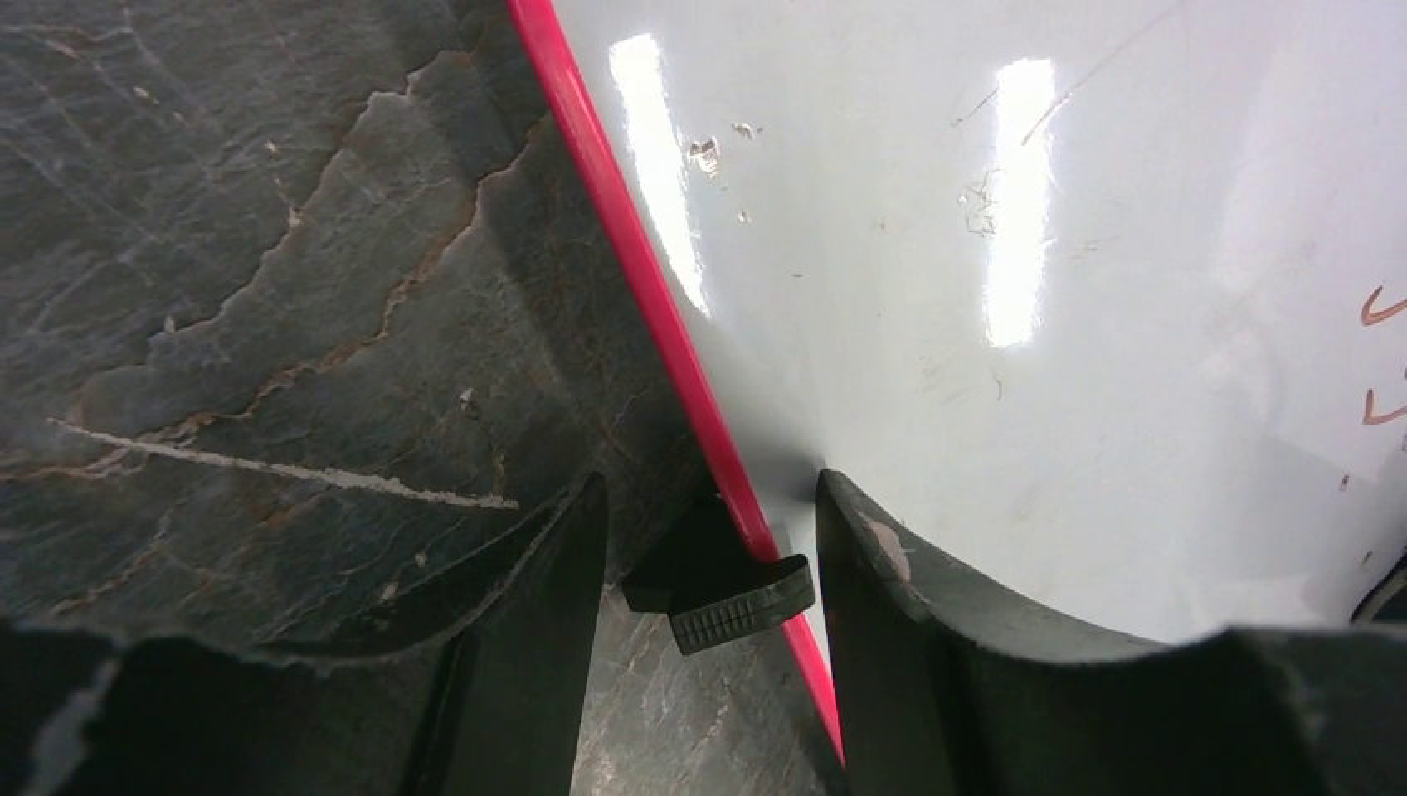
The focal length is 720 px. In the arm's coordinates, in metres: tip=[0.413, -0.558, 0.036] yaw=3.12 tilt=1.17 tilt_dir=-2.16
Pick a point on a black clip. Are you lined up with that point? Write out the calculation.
Black clip: at (730, 599)
Going straight down, the gripper lands at: (705, 489)
Error right in the image ~ 0.001 m
Error up in the image ~ -0.022 m
Image right, in the arm's axes = (cos(yaw), sin(yaw)) = (cos(3.12), sin(3.12)) = (-1.000, 0.022)
Image up, in the arm's axes = (-sin(yaw), cos(yaw)) = (-0.022, -1.000)
Move = error right * image right + error up * image up = 0.001 * (-1.000, 0.022) + (-0.022) * (-0.022, -1.000) = (-0.001, 0.022) m
New position = tip + move = (0.413, -0.558) + (-0.001, 0.022) = (0.412, -0.536) m
Distance to move = sqrt((-0.001)**2 + 0.022**2) = 0.022 m
Lined up (within 0.02 m)? 0.022 >= 0.02, so no
